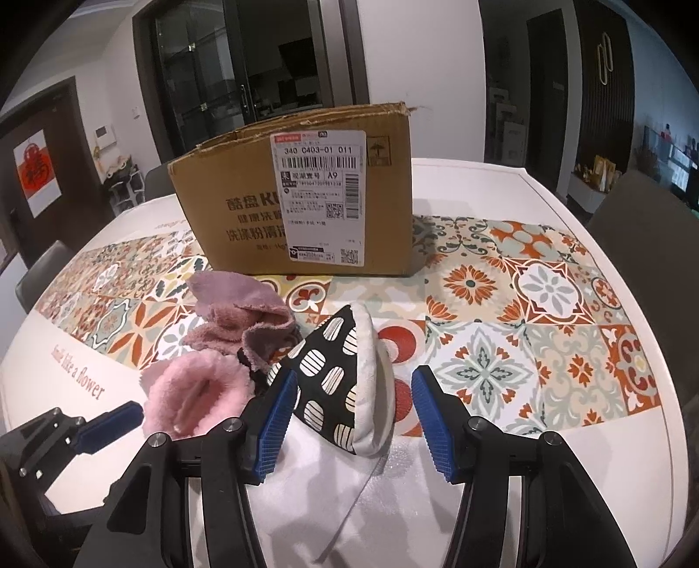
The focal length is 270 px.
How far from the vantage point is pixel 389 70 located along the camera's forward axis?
92.2cm

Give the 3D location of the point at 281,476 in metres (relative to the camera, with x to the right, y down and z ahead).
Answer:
(-0.044, 0.108, 0.136)

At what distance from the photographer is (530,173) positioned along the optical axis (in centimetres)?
248.4

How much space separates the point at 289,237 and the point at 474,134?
131.8cm

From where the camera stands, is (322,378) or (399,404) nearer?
(322,378)

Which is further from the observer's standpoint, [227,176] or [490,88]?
[490,88]

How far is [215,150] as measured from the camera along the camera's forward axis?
17.9cm

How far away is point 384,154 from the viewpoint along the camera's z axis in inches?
6.73

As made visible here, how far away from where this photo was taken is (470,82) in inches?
34.40

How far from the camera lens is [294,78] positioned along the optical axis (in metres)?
2.626

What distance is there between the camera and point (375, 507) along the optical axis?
0.120 meters

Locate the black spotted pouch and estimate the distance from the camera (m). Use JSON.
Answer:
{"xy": [338, 385], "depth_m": 0.131}

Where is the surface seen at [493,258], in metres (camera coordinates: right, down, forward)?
(0.152, -0.046, 0.263)

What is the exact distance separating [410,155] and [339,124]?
0.055 metres

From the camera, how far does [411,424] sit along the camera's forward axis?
0.510 ft

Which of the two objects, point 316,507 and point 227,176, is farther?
point 227,176

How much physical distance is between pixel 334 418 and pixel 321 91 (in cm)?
172.5

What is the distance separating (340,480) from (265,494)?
0.048 m
